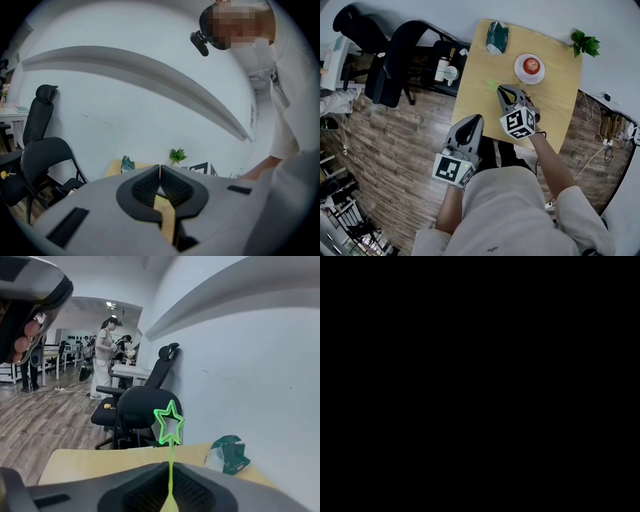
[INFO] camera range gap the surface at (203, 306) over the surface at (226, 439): 529 millimetres
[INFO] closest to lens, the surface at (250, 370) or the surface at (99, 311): the surface at (250, 370)
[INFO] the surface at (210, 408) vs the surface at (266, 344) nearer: the surface at (266, 344)
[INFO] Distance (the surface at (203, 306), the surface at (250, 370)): 689 millimetres
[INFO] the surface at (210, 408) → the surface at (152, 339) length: 2194 millimetres
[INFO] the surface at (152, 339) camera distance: 2424 millimetres
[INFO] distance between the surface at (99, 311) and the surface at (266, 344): 6103 millimetres
